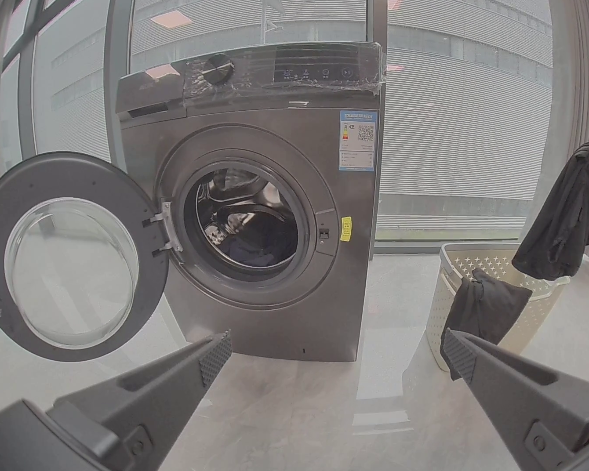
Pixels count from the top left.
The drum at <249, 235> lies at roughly 71.0 cm from the camera.
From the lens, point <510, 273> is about 58.5 cm away.
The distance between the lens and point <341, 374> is 63.4 cm.
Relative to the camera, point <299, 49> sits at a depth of 32.5 cm.
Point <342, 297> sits 53.8 cm from the camera.
